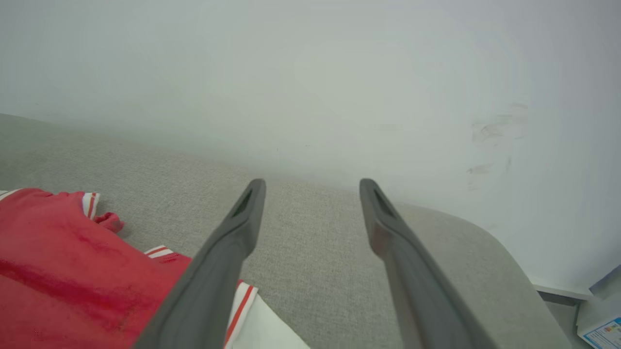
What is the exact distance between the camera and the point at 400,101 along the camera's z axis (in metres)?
0.465

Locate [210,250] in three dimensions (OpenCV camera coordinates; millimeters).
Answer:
(-31, 25, 73)

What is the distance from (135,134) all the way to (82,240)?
0.475 m

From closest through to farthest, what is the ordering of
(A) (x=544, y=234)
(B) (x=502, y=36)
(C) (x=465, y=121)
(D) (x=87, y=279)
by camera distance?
(D) (x=87, y=279) → (B) (x=502, y=36) → (C) (x=465, y=121) → (A) (x=544, y=234)

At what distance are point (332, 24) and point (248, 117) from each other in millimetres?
248

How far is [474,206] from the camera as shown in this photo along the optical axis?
56.1cm

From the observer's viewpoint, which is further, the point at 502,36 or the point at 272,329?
the point at 502,36

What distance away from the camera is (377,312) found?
22.2 centimetres

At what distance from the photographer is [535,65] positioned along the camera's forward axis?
406 mm

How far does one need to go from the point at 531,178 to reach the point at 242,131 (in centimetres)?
65.9

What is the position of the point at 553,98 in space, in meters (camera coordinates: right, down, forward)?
(0.468, -0.142, 0.428)

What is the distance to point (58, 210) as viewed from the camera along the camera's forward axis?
0.216 meters

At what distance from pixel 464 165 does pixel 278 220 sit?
1.454ft

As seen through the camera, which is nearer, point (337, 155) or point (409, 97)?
point (409, 97)

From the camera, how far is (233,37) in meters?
0.441

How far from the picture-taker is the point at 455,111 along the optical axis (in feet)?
1.518

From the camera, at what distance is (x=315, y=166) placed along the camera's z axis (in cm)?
55.9

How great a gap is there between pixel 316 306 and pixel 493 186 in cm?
53.0

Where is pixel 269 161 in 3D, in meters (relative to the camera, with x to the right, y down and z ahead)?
(-0.098, -0.026, 0.567)

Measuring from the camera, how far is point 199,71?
18.96 inches

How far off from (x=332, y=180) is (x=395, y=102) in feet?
0.725

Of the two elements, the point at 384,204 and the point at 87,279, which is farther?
the point at 87,279

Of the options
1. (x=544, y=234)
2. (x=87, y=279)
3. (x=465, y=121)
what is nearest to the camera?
(x=87, y=279)
